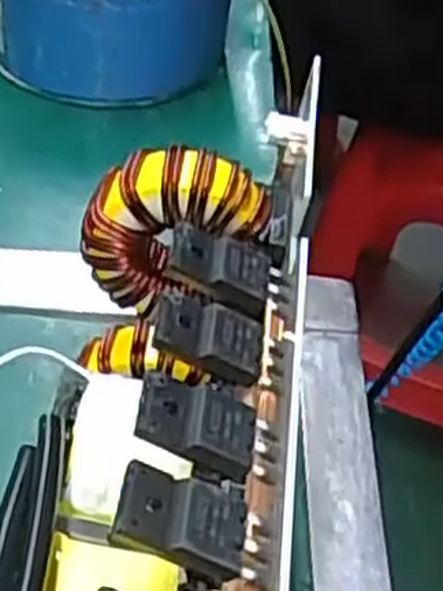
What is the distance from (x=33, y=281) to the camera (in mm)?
385

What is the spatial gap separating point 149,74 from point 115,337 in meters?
0.21

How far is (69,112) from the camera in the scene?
1.575 ft

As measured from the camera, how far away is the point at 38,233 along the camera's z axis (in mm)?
406

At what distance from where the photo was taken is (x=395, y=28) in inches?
41.04

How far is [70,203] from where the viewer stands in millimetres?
429

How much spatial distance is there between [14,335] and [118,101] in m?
0.16

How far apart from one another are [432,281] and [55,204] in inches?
50.09

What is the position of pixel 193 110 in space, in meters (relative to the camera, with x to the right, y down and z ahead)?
(-0.015, -0.092, 0.504)

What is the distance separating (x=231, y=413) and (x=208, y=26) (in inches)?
13.19

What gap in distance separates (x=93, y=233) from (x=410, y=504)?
1.16m

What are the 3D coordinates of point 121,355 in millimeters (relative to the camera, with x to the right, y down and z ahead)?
(-30, 18, 297)

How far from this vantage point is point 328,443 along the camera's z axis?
0.34 m

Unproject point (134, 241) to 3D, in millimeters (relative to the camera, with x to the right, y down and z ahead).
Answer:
(-23, -14, 259)

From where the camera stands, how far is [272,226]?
25.7 centimetres

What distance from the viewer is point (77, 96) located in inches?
18.99

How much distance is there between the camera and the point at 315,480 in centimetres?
32.7
